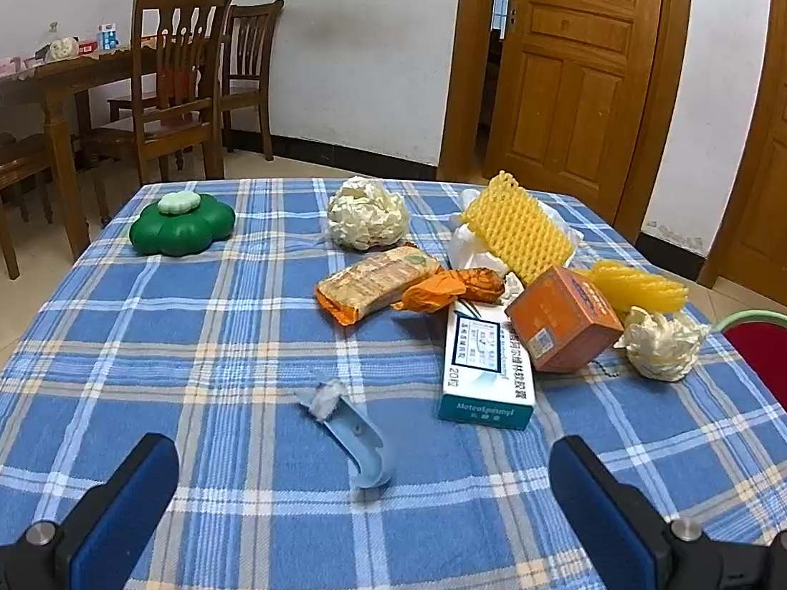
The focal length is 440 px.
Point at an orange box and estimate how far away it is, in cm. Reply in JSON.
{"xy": [564, 319], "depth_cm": 22.3}
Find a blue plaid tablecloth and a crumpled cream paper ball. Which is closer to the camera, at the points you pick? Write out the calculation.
Blue plaid tablecloth: at (229, 554), depth ≈ 15.4 cm
Crumpled cream paper ball: at (369, 211), depth ≈ 34.3 cm
Comparison: 15.4 < 34.3
Closer to the camera: blue plaid tablecloth
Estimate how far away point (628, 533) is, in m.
0.065
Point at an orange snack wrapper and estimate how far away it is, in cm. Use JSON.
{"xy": [376, 285], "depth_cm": 29.1}
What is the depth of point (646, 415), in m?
0.226
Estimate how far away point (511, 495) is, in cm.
18.6
